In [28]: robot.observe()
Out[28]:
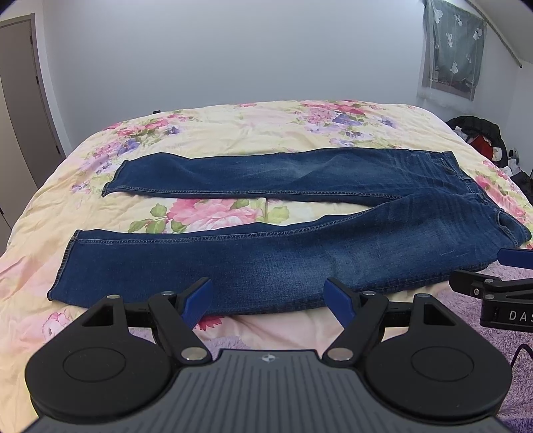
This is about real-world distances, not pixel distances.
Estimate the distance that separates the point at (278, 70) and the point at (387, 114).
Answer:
Approx. 127.6 cm.
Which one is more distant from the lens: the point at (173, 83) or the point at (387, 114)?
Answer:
The point at (173, 83).
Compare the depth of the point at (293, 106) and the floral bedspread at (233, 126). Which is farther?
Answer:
The point at (293, 106).
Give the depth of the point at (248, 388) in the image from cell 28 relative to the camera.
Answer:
Approx. 4.9 cm.
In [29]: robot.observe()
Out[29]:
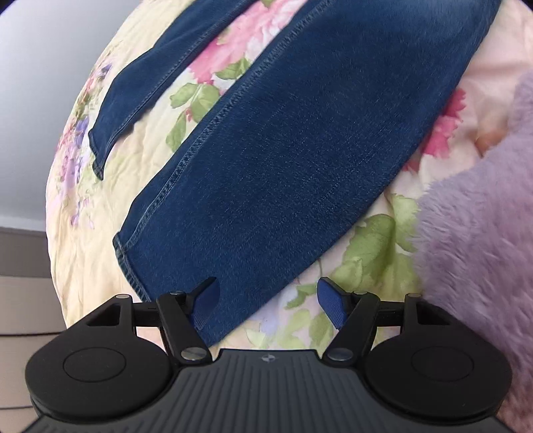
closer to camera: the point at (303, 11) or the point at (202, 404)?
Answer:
The point at (202, 404).
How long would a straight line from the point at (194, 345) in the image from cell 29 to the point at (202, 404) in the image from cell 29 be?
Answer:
Approx. 2.3 cm.
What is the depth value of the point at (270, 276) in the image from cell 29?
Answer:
Approx. 16.8 cm.
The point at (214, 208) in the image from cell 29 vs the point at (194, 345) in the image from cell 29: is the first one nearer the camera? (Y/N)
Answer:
N.
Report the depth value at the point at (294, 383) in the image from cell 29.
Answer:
Approx. 5.0 cm.
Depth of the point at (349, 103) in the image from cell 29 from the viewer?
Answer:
Approx. 15.6 cm.
